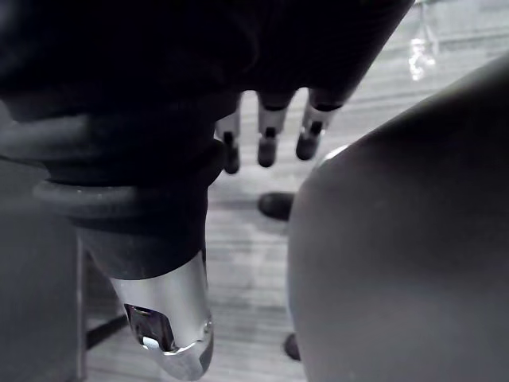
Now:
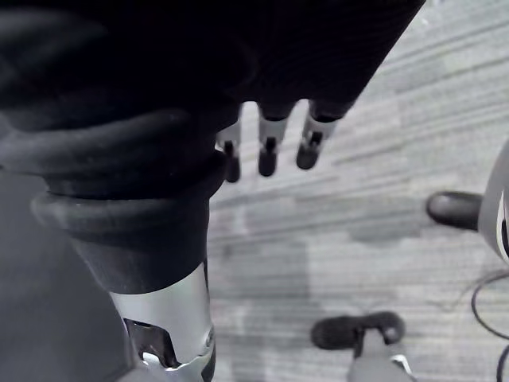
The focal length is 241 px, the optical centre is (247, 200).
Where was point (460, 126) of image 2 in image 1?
hidden
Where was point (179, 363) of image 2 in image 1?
on the gripper
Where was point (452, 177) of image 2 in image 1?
hidden
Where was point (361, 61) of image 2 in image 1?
on the gripper
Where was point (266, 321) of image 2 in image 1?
[226, 333]
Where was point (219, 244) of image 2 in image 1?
hidden
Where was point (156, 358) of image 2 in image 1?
on the gripper
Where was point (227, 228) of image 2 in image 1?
hidden
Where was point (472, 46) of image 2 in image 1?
hidden
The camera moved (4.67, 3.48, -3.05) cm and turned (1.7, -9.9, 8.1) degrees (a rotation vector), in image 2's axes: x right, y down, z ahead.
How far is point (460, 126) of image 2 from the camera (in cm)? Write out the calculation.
Same point in image 1: hidden, so can't triangulate
Estimated depth ≈ 43.1 cm
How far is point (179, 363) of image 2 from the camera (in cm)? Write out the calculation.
Same point in image 1: it moves with the camera, so can't triangulate
Estimated depth ≈ 9.2 cm
